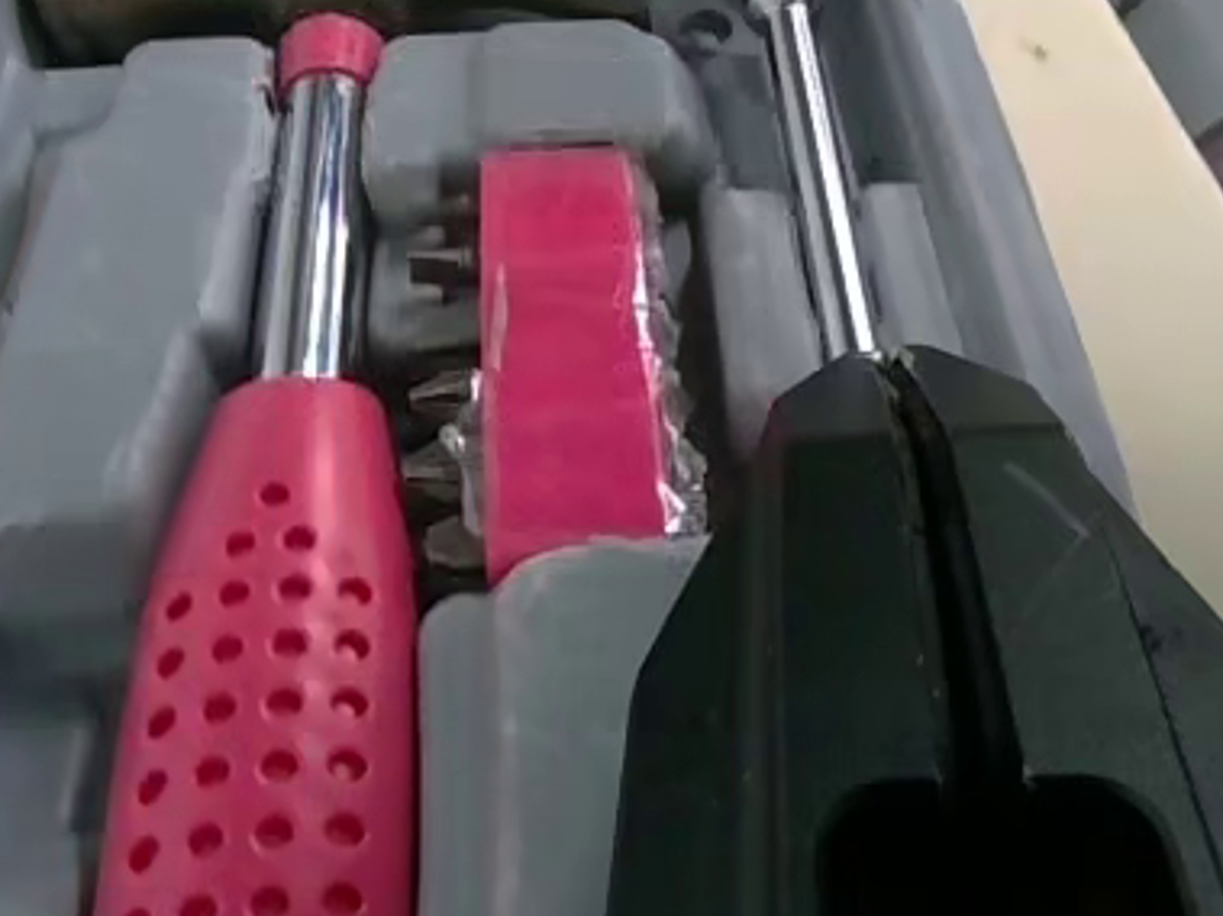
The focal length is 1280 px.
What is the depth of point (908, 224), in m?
0.131
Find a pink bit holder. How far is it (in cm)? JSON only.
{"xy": [566, 337], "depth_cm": 11.6}
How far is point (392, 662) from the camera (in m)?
0.099
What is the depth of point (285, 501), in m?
0.104
